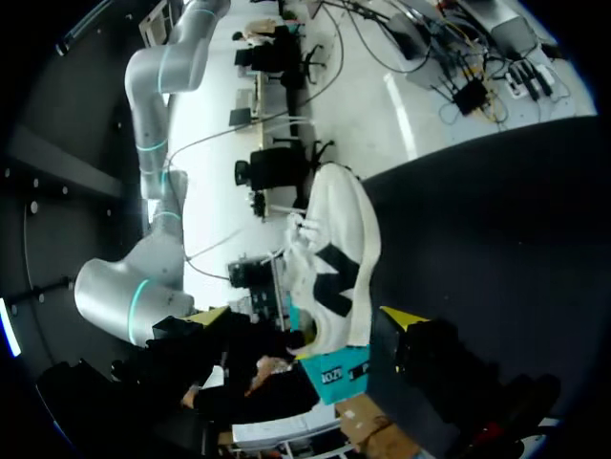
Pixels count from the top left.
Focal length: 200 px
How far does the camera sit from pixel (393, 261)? 16.0in
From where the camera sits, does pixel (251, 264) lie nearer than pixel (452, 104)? no
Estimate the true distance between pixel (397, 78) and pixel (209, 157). 114.6in
